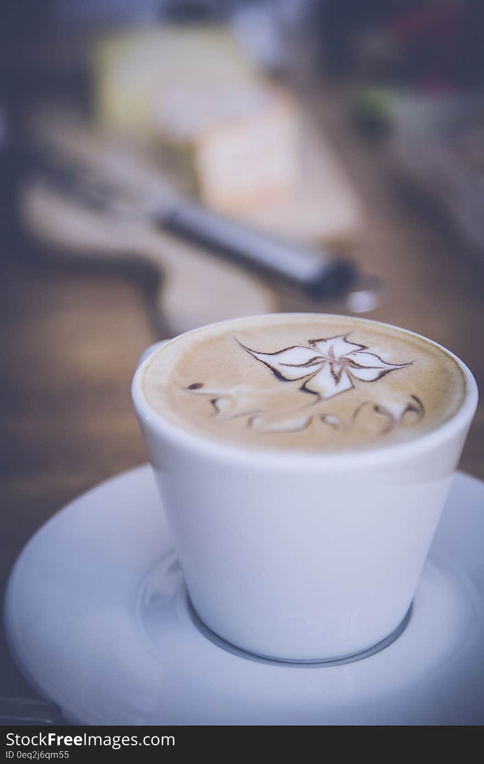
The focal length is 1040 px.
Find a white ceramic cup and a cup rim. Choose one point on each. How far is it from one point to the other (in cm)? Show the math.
White ceramic cup: at (303, 530), depth ≈ 27.0 cm
Cup rim: at (306, 454), depth ≈ 26.2 cm
Gap across the image ≈ 2.0 cm
Depth gap = 27.0 - 26.2 = 0.8 cm
Straight-line distance = sqrt(gap across the image^2 + depth gap^2) = sqrt(2.0^2 + 0.8^2) = 2.2 cm
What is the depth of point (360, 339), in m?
0.32
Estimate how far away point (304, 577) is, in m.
0.28
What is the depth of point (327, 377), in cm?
30.0
